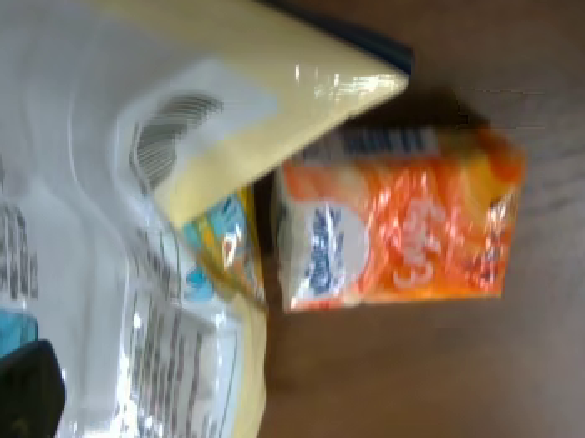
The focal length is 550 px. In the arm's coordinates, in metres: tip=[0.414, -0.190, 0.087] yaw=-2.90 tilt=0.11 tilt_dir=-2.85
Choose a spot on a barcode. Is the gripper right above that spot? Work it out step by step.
Barcode: at (188, 109)
Spot straight below the gripper: (303, 193)
Error right in the image ≈ -0.025 m
Error up in the image ≈ 0.035 m
Image right, in the arm's axes = (cos(yaw), sin(yaw)) = (cos(-2.90), sin(-2.90)) = (-0.971, -0.239)
Image up, in the arm's axes = (-sin(yaw), cos(yaw)) = (0.239, -0.971)
Move = error right × image right + error up × image up = -0.025 × (-0.971, -0.239) + 0.035 × (0.239, -0.971) = (0.033, -0.028) m
Target = tip + move = (0.414, -0.190) + (0.033, -0.028) = (0.447, -0.218) m
Length of the move = √(0.033² + (-0.028)²) = 0.043 m
Lined up (within 0.02 m)? 0.043 ≥ 0.02, so no
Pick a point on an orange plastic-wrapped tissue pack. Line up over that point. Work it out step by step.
Orange plastic-wrapped tissue pack: at (395, 198)
Spot straight below the gripper: (303, 193)
Error right in the image ≈ 0.027 m
Error up in the image ≈ -0.004 m
Image right, in the arm's axes = (cos(yaw), sin(yaw)) = (cos(-2.90), sin(-2.90)) = (-0.971, -0.239)
Image up, in the arm's axes = (-sin(yaw), cos(yaw)) = (0.239, -0.971)
Move = error right × image right + error up × image up = 0.027 × (-0.971, -0.239) + (-0.004) × (0.239, -0.971) = (-0.027, -0.003) m
Target = tip + move = (0.414, -0.190) + (-0.027, -0.003) = (0.387, -0.193) m
Length of the move = √((-0.027)² + (-0.003)²) = 0.027 m
Lined up already (within 0.02 m)? 0.027 ≥ 0.02, so no
